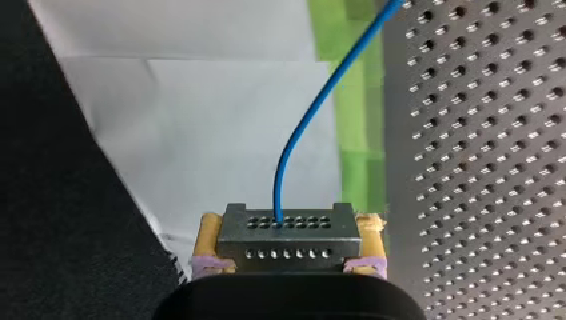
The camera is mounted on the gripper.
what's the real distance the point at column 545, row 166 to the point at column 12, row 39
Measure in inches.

19.4 inches

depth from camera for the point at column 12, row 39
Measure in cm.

40.6 centimetres

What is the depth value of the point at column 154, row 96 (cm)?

40.5 centimetres

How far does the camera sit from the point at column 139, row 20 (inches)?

14.2 inches

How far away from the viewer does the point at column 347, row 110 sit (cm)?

32.6 centimetres

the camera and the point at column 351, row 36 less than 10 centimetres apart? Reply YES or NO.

NO

